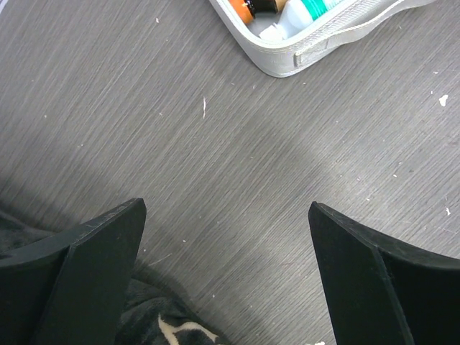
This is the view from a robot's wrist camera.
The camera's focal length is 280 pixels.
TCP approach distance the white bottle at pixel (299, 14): 0.186 meters.
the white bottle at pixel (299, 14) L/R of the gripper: Right.
